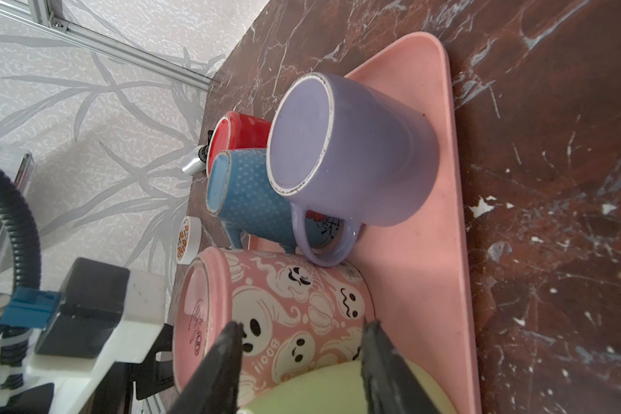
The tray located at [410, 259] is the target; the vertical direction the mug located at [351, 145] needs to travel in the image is down.
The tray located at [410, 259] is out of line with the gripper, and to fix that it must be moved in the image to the left.
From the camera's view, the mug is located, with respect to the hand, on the right.
